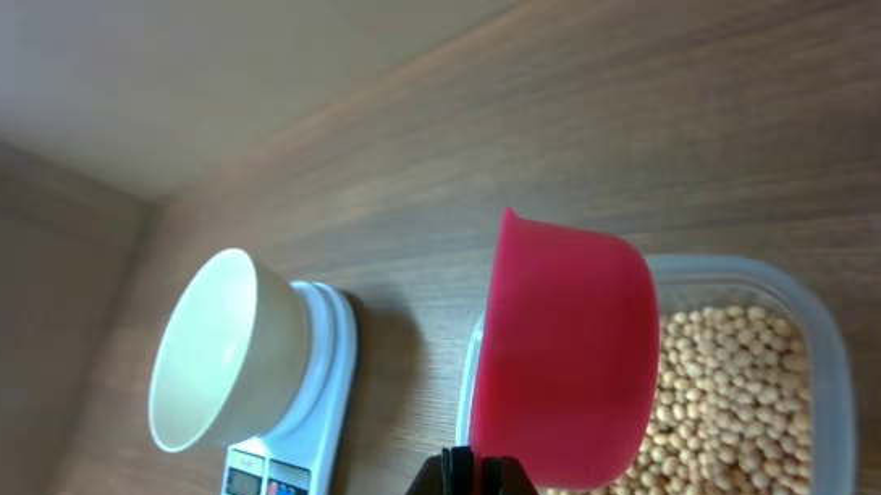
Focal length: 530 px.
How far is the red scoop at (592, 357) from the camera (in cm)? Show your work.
Real size ≈ 4.9 cm
Edge pixels: (483, 341), (654, 366)
Size in the image = √((654 - 483)² + (366 - 341)²) = 173 px
Depth = focal length · real size / size in the image = 530 · 4.9 / 173 = 15.0 cm
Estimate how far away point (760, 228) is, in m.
0.27
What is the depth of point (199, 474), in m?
0.57
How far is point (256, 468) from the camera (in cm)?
46.3
